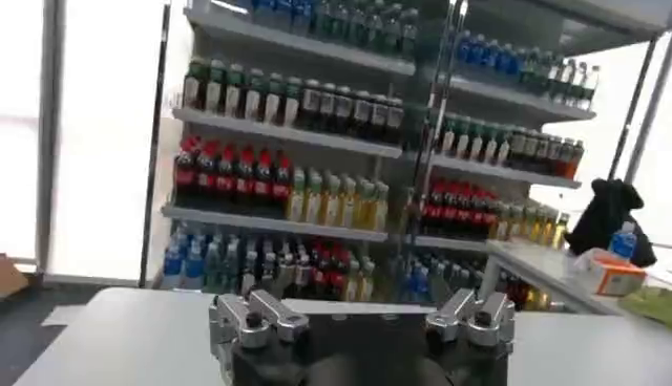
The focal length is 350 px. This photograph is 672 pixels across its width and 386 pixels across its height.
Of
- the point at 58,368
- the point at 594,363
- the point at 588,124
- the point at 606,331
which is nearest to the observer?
the point at 58,368

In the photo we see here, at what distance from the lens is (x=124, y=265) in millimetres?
1869

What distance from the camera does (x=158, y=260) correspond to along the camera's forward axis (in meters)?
1.294

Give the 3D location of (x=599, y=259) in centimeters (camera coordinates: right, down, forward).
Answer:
(79.5, 19.0, 104.3)

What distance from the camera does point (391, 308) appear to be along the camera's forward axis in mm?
681

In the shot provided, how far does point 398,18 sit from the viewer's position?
1393 mm

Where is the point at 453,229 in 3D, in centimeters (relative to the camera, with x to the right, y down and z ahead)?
(53.3, 14.7, 159.3)

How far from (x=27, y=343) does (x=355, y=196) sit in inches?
57.42

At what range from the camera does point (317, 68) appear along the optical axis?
1553 mm

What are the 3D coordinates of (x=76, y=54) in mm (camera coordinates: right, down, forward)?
(-1238, -680, 1629)

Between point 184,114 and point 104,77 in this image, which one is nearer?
point 184,114

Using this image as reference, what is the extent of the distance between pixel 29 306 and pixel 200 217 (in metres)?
1.074

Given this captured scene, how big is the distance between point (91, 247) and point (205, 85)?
1189mm

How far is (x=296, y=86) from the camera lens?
1345mm

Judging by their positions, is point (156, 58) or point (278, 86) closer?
point (278, 86)

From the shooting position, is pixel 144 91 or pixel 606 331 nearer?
pixel 606 331

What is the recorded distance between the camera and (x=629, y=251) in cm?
114.9

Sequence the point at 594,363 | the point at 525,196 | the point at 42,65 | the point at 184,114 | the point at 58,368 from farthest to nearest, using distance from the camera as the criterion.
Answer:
the point at 525,196 → the point at 42,65 → the point at 184,114 → the point at 594,363 → the point at 58,368

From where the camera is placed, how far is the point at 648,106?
238.9 centimetres

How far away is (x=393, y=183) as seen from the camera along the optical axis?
1.518 m

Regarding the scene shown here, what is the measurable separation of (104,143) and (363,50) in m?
1.358

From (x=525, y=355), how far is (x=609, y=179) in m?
1.378

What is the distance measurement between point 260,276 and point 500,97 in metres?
1.287
